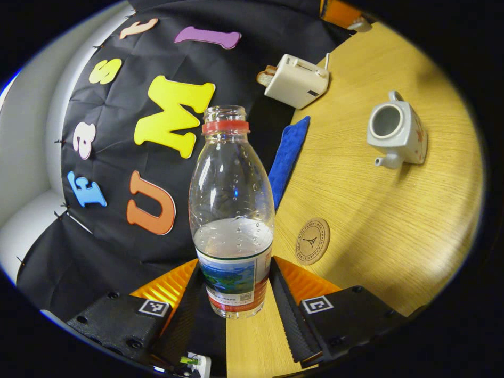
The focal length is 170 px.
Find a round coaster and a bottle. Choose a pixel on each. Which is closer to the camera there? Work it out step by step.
Round coaster: pixel (315, 233), depth ≈ 26.8 cm
Bottle: pixel (232, 214), depth ≈ 9.9 cm
Compare the depths: 9.9 < 26.8
Answer: bottle
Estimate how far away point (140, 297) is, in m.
0.072
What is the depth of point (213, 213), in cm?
10.0
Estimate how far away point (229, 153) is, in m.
0.100
